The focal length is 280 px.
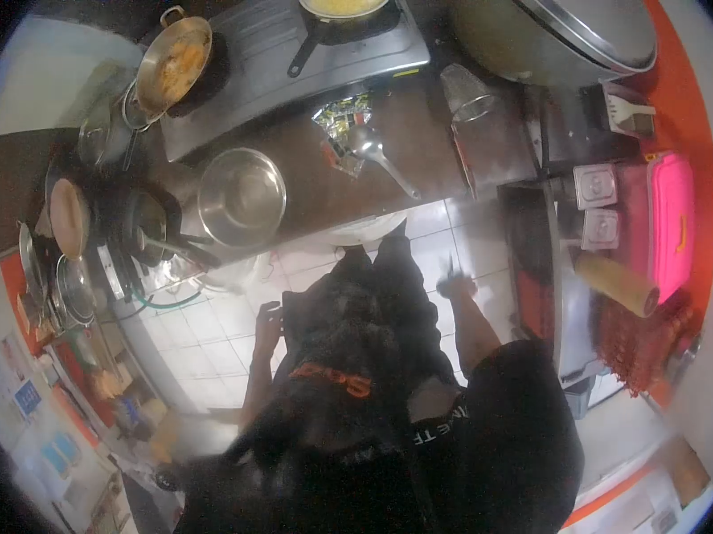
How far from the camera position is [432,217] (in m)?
1.290

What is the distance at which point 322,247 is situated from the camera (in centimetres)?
139.2

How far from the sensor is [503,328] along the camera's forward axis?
133.2 cm

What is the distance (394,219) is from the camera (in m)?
0.913

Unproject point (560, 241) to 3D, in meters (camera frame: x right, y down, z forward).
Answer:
(0.603, -0.074, 0.648)

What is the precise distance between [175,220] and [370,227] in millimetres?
643

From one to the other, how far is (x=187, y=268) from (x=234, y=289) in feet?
1.023

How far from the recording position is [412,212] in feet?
4.241

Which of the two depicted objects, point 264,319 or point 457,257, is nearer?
point 264,319

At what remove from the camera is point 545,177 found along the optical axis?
597 millimetres

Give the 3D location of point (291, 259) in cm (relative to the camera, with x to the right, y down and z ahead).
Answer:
(-33.9, -3.6, 140.4)

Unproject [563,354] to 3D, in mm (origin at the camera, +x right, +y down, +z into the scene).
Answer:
(736, 323, 740)

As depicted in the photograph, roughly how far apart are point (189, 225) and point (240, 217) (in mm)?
205

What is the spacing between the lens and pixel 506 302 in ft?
4.215

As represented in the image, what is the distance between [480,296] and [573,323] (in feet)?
2.250

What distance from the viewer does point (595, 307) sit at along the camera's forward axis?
0.646 meters

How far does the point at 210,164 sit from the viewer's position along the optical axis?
23.22 inches

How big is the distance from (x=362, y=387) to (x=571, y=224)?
0.763 metres

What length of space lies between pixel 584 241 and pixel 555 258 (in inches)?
5.73
